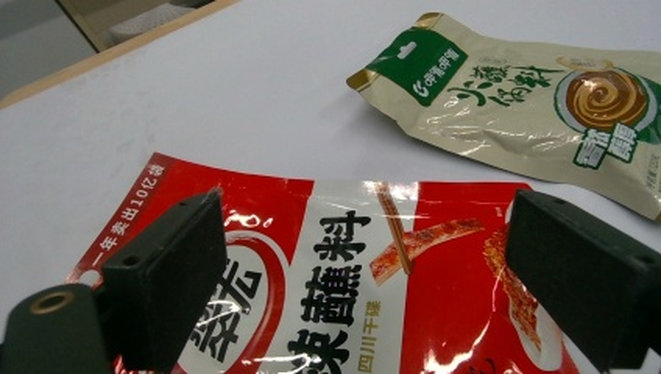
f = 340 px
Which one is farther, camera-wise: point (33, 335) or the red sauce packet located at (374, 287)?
Given point (33, 335) and the red sauce packet located at (374, 287), the farther one from the lens is the red sauce packet located at (374, 287).

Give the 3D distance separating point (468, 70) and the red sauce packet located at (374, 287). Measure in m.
The 3D distance between point (468, 70) and the red sauce packet located at (374, 287) comes to 0.169 m.

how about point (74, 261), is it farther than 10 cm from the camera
Yep

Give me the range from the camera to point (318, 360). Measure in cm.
The estimated depth of point (318, 360) from the camera is 13.4 cm.

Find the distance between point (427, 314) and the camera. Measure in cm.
Measured from the camera, point (427, 314) is 12.9 cm away.

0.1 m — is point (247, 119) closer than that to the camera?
Nope

